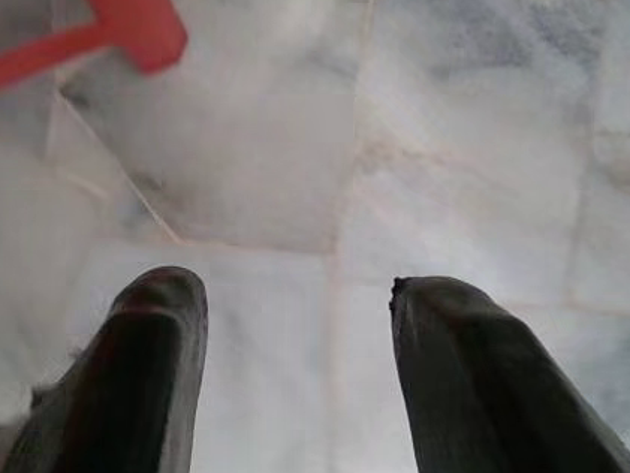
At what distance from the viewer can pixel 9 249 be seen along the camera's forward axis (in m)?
0.615

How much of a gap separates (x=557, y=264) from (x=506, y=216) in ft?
0.258

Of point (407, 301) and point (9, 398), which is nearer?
point (407, 301)

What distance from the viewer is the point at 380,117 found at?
67.9cm

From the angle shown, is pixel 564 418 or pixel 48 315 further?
pixel 48 315

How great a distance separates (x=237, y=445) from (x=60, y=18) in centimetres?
49.3

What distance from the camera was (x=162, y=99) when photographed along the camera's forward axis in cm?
64.5

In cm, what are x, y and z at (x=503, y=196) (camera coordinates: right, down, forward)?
(20.7, -4.3, 69.7)

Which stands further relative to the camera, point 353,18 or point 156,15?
point 353,18

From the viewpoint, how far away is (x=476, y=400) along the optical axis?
0.068 metres

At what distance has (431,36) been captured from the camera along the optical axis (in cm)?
69.0

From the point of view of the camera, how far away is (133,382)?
0.207ft

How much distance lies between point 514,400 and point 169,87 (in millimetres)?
633

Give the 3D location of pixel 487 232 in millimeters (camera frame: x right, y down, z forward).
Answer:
(188, -4, 692)

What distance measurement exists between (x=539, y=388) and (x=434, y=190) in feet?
2.069

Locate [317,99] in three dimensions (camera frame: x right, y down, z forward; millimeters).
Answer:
(2, -149, 670)

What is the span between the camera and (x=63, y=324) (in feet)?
2.035

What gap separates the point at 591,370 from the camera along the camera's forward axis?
0.703m

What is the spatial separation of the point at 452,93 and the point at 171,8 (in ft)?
1.036

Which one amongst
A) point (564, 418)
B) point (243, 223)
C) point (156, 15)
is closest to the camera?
point (564, 418)

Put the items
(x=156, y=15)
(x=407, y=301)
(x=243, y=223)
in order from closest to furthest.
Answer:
(x=407, y=301) → (x=156, y=15) → (x=243, y=223)

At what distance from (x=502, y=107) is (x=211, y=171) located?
32.9 cm

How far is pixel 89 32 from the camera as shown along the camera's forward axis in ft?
1.696
